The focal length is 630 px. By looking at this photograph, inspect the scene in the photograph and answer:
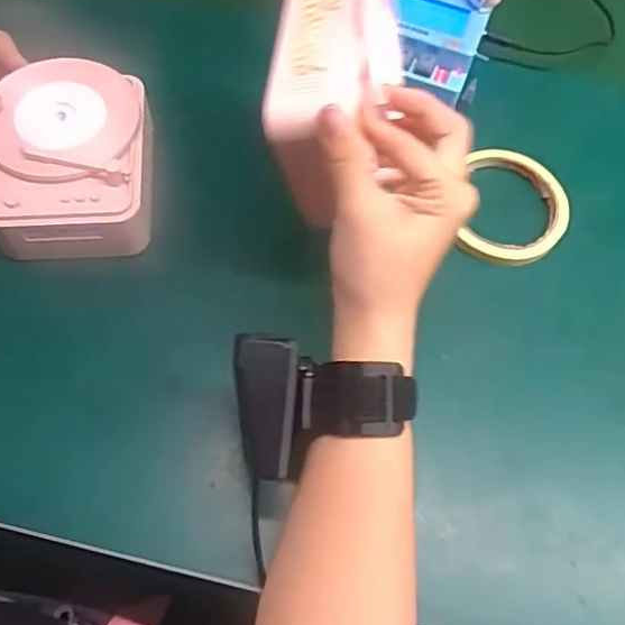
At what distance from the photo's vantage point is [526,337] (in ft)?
1.385

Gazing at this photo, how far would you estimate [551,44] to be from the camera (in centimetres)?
52.1

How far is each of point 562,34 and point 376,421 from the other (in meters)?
0.411

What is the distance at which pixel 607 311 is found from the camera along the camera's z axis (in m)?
0.432

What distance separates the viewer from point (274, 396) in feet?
1.011

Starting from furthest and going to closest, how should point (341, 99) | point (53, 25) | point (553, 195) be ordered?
1. point (53, 25)
2. point (553, 195)
3. point (341, 99)

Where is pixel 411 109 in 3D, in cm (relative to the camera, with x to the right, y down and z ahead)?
(5.2, -10.6, 32.8)

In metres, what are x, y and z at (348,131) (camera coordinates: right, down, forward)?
(0.017, -0.083, 0.289)

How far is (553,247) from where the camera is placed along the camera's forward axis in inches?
17.40

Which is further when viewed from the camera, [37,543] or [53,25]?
[53,25]

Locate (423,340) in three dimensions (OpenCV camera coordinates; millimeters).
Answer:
(73, 18, 414)

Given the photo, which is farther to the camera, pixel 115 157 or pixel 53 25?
pixel 53 25

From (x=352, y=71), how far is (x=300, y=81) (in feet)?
0.086

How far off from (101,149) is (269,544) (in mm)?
261

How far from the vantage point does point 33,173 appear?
1.281ft

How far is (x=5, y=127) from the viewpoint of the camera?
40.0 centimetres

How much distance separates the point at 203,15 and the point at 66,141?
237 mm

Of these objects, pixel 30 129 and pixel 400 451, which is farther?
pixel 30 129

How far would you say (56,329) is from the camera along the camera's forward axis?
406 millimetres

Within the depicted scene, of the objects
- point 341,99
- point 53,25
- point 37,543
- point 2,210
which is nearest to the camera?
point 341,99

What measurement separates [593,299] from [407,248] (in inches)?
7.93

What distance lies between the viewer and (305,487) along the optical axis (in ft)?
1.011

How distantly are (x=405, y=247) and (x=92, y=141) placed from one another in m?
0.225
